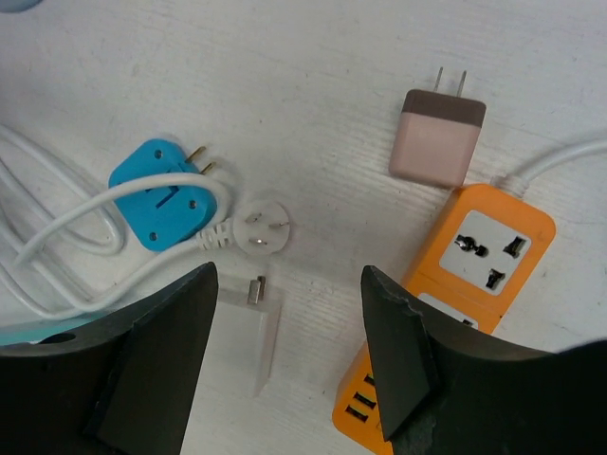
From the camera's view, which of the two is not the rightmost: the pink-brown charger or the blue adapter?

the blue adapter

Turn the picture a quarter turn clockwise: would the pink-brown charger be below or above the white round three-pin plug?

below

